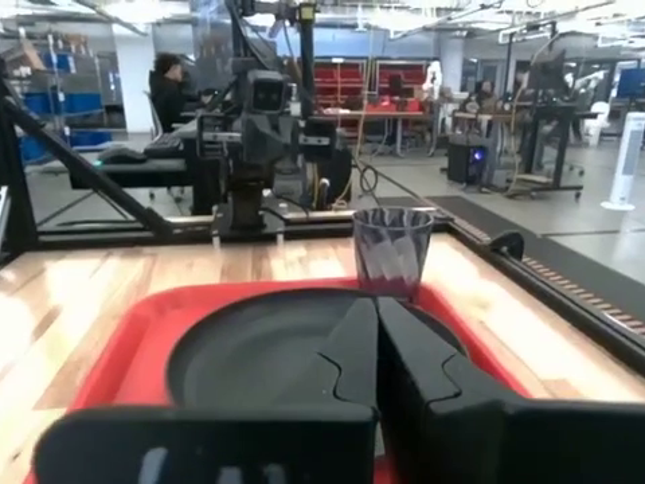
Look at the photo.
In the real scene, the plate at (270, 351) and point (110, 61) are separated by 4.75m, point to point.
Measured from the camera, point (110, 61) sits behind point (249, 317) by 3.84m.
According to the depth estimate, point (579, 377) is 0.38m from the camera.
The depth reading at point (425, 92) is 4.62m.
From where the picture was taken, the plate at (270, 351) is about 0.41m away.
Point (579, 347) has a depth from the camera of 0.42m.
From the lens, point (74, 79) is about 4.16m away.
